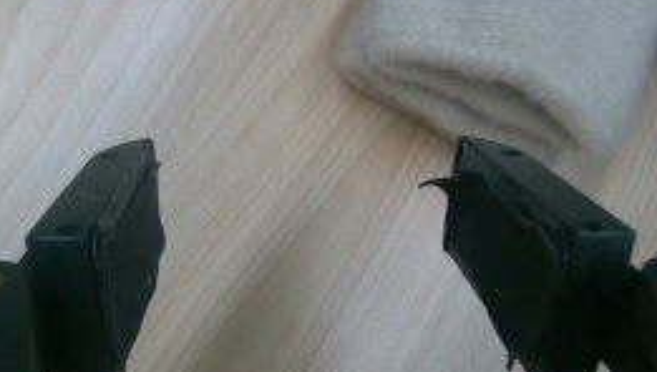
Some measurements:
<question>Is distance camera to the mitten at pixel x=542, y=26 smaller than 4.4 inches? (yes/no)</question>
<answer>no</answer>
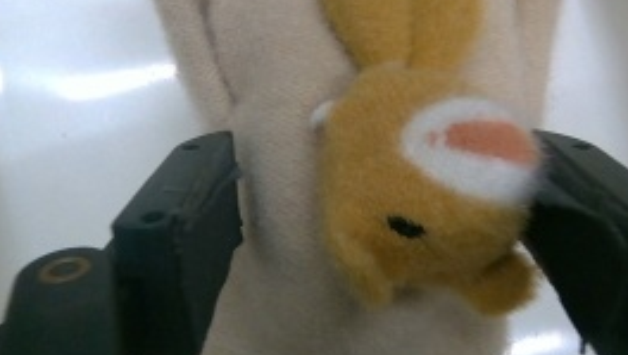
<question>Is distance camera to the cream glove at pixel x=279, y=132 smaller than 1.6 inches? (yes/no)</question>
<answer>no</answer>
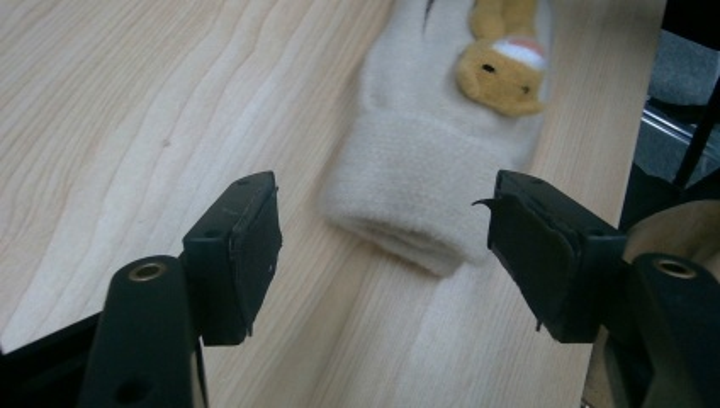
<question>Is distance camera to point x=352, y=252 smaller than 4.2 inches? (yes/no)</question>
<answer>no</answer>
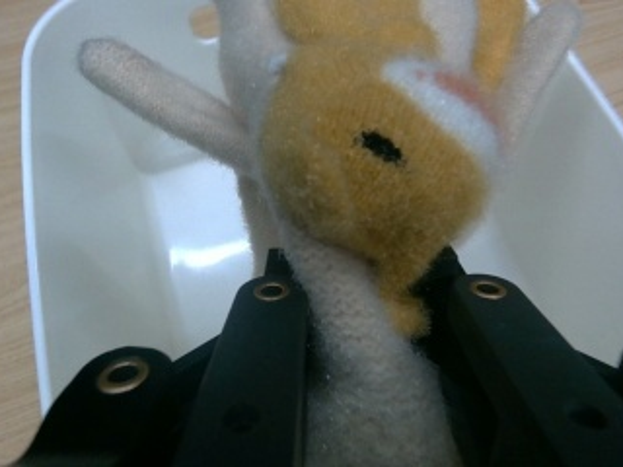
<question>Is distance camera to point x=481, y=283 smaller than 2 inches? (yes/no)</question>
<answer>no</answer>
